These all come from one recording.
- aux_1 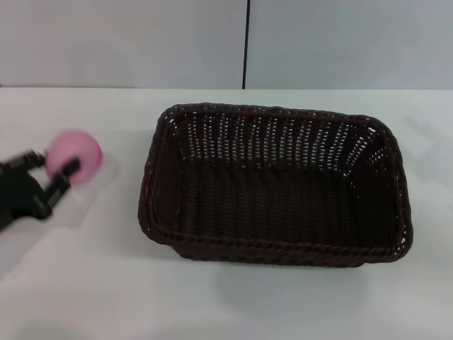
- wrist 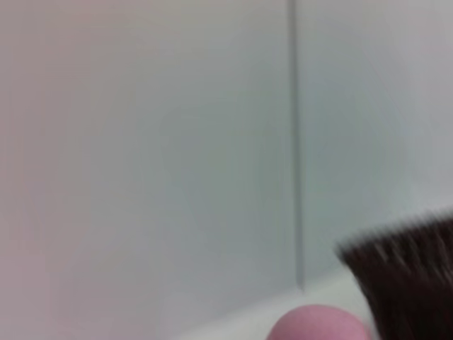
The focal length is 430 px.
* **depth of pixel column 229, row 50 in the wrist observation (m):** 0.421
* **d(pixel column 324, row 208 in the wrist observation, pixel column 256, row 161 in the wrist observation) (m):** 0.130
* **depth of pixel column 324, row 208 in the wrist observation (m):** 0.549
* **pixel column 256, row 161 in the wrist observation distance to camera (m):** 0.477
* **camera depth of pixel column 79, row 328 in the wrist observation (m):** 0.398
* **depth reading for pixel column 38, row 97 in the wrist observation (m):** 0.337
